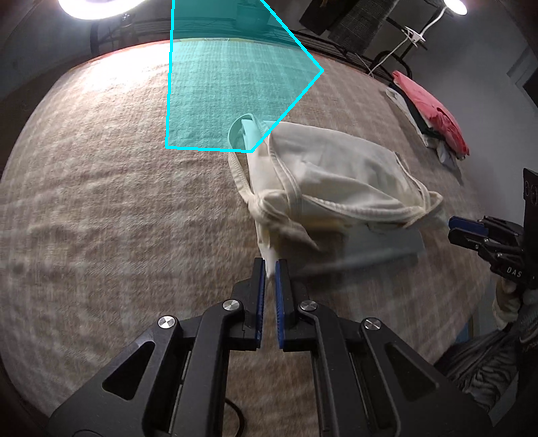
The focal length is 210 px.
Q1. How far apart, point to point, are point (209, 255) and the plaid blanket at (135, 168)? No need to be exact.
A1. Approximately 0.11 metres.

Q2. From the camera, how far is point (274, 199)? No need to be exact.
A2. Approximately 0.15 metres.

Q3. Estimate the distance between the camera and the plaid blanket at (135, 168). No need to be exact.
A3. Approximately 0.15 metres.

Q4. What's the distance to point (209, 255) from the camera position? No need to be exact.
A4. Approximately 0.15 metres.

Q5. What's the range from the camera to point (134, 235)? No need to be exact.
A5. Approximately 0.14 metres.

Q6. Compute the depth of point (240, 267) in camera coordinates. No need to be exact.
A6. Approximately 0.15 metres.

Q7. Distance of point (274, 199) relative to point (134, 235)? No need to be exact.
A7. Approximately 0.11 metres.

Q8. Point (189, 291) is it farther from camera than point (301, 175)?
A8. No.

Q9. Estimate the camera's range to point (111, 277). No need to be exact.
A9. Approximately 0.12 metres.

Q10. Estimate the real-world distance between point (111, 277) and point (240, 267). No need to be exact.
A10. Approximately 0.10 metres.

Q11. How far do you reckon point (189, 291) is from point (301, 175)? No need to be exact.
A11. Approximately 0.13 metres.

